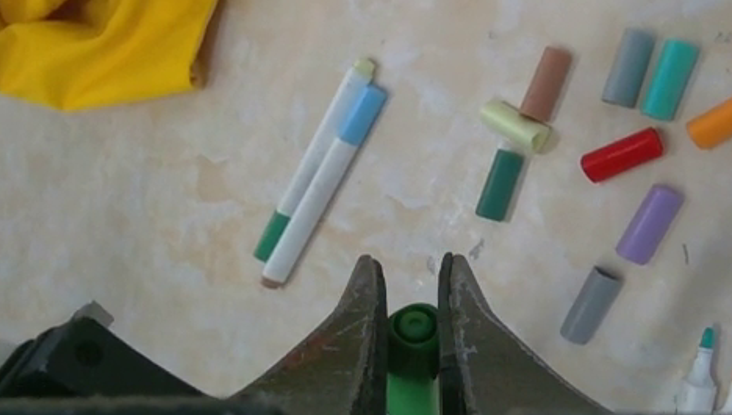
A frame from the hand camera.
what depth is the spot at pixel <335, 113> at
(in inches)

About 13.6 inches

How far is it from the spot at pixel <224, 238> over to the spot at pixel <662, 180> in inches?

About 10.0 inches

From where this photo was taken, how far away is the spot at pixel <146, 141> in inches?

About 18.3 inches

Estimate, in the real 3D scene, the distance from the spot at pixel <335, 113> to the spot at pixel <132, 371>. (in inches)

About 7.0 inches

Tell me how far into the scene the spot at pixel <3, 132> sits, measured from the camera. (in inches)

About 23.2 inches

How much larger is the depth of the spot at pixel <662, 180> than that of the spot at pixel <133, 373> in inches?

About 1.9 inches

